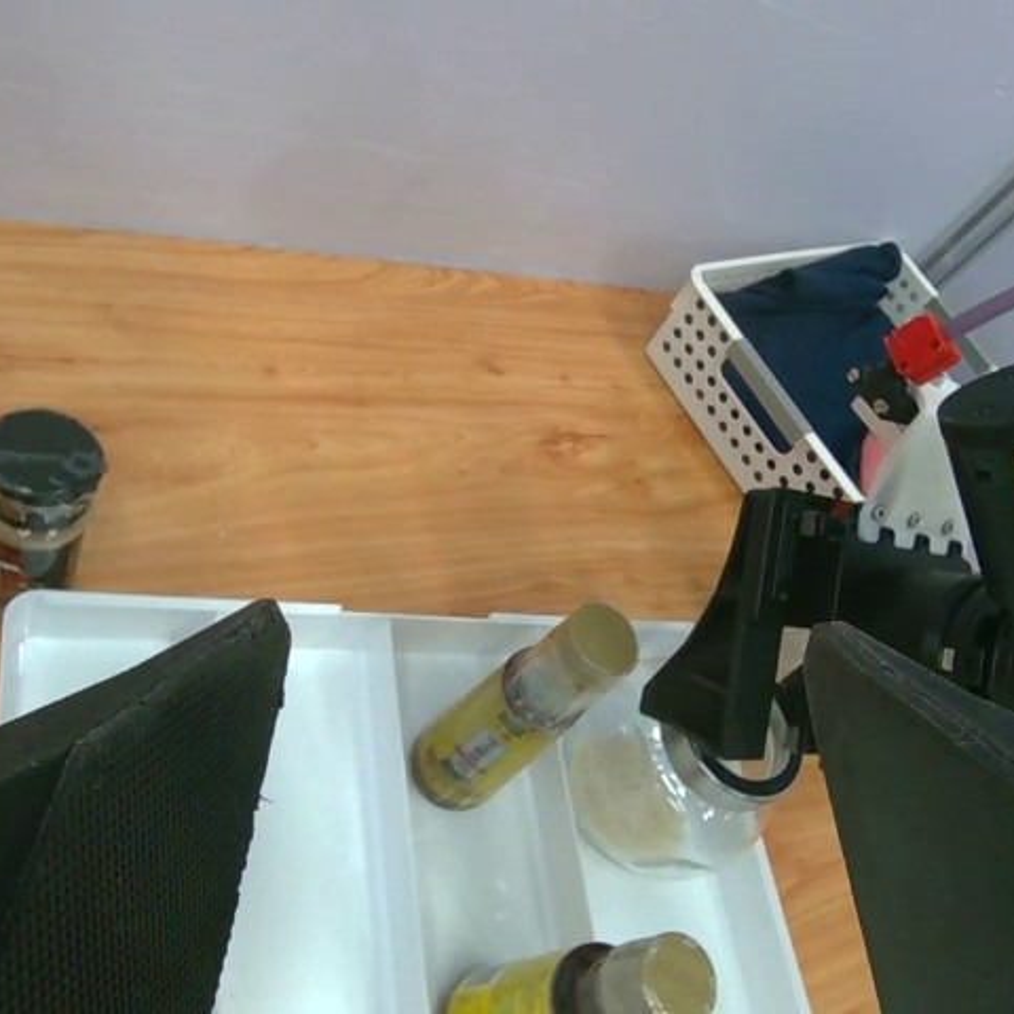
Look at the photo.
What gripper opening do I need for the bottle at x=480, y=744? Roughly is fine. -> 4 centimetres.
How far away from the viewer does the white divided tray at x=404, y=892 sit? Roughly is fine. -> 39 centimetres.
